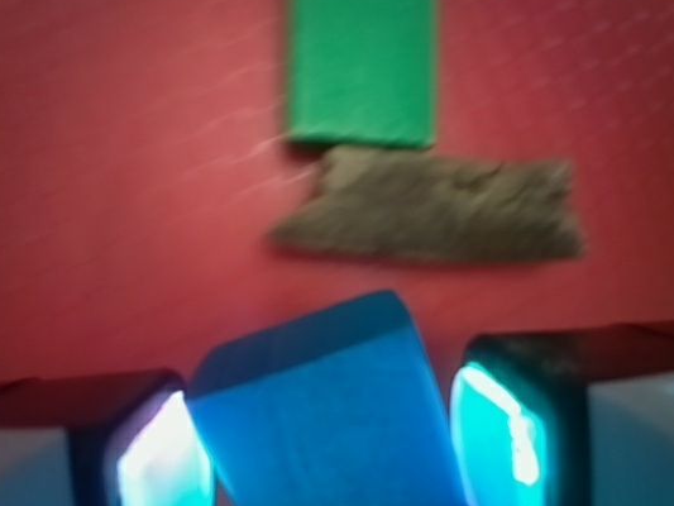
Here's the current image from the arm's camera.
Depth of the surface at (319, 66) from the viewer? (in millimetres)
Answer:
79mm
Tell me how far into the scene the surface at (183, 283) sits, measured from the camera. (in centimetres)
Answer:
9.0cm
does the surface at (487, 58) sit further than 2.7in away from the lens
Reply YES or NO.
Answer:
YES
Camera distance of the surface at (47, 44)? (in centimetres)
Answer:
8.3cm
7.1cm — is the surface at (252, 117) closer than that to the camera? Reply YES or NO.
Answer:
NO
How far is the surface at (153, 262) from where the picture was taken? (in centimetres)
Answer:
8.9cm
